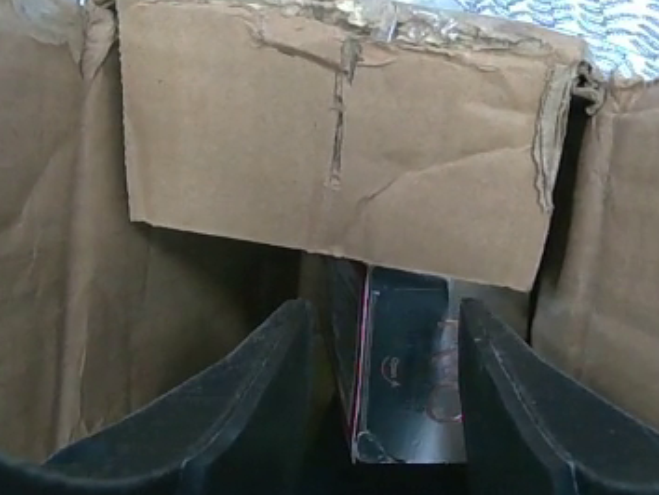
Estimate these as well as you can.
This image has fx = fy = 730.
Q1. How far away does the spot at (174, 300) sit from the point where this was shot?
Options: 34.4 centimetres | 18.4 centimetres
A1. 18.4 centimetres

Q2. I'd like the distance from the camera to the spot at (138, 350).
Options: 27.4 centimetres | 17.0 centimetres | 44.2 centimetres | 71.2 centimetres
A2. 17.0 centimetres

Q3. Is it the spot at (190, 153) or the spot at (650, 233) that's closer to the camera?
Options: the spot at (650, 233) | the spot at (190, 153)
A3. the spot at (650, 233)

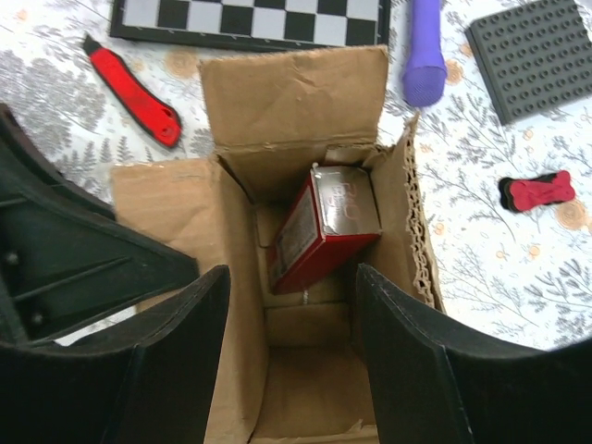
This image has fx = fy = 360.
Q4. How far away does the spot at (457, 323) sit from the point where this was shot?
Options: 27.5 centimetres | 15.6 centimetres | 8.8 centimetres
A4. 8.8 centimetres

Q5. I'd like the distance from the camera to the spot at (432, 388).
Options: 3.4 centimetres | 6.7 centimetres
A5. 6.7 centimetres

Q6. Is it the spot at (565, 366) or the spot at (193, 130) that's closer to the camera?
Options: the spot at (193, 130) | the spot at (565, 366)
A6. the spot at (565, 366)

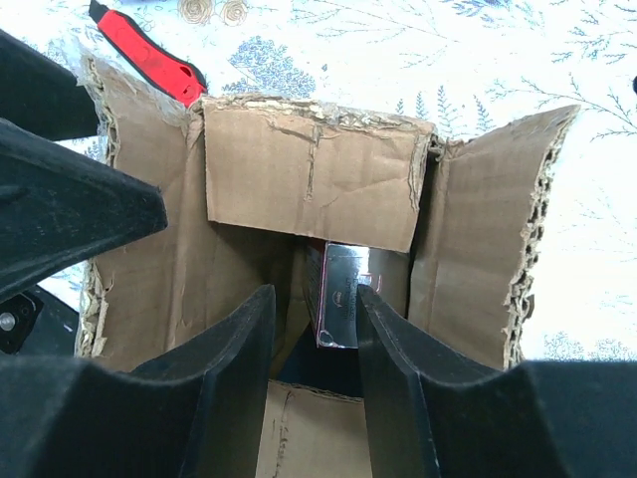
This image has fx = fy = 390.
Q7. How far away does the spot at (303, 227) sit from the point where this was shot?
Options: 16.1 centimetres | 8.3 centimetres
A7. 16.1 centimetres

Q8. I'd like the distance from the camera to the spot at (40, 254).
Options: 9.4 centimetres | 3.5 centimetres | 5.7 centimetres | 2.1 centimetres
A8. 9.4 centimetres

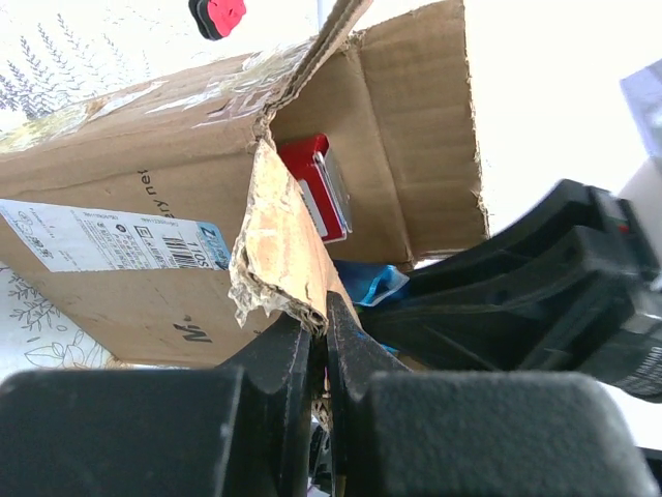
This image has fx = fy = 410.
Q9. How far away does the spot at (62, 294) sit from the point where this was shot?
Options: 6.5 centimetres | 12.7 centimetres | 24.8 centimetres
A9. 24.8 centimetres

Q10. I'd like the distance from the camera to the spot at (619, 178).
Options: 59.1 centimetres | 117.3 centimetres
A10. 59.1 centimetres

